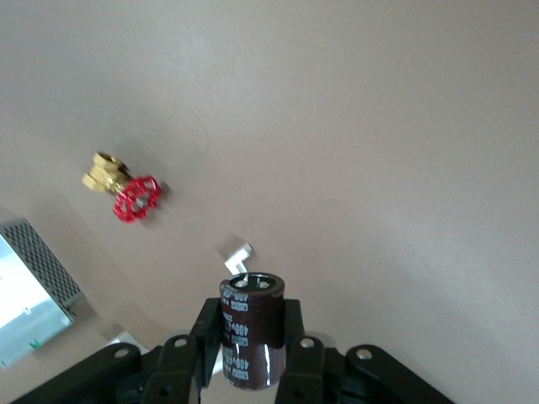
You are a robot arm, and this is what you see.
Input: Someone says the brown electrolytic capacitor at (253, 295) is farther from the camera than the red valve handle at (139, 197). Are they right?
[A] yes
[B] no
Output: [B] no
Input: Told to pick the object farther left in the photo, which should the robot choose: the red valve handle at (139, 197) or the brown electrolytic capacitor at (253, 295)?
[A] the red valve handle
[B] the brown electrolytic capacitor
Output: [A] the red valve handle
Input: With the photo rotated by one half turn, is the brown electrolytic capacitor at (253, 295) to the right or left of the red valve handle at (139, 197)?
[A] left
[B] right
Output: [A] left
Input: In a coordinate system for this image where y increases upward, would the red valve handle at (139, 197) get a lower y value than the brown electrolytic capacitor at (253, 295)?
[A] no
[B] yes
Output: [A] no
Input: Suppose a cable pulls the red valve handle at (139, 197) and the brown electrolytic capacitor at (253, 295) toward the lens at the same speed. Does the brown electrolytic capacitor at (253, 295) arrive first?
[A] no
[B] yes
Output: [B] yes
